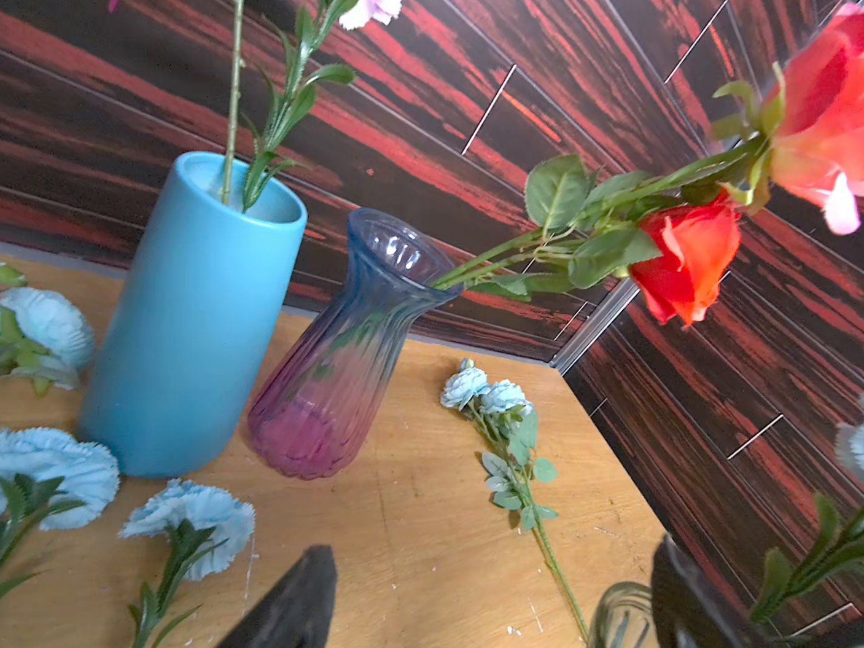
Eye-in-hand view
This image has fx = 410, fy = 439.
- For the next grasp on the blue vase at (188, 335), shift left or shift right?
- Left.
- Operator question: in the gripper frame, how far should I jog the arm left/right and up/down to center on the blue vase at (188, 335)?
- Left 17.9 cm, down 2.8 cm.
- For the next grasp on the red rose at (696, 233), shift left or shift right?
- Right.
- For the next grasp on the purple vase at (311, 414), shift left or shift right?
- Left.
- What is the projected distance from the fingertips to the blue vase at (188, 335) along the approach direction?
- 15.9 cm.
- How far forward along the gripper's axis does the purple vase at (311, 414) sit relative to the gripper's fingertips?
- 21.0 cm.
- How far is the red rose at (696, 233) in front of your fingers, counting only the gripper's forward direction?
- 14.7 cm.
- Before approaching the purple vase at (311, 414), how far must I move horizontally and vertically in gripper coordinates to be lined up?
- Left 14.1 cm, down 12.4 cm.
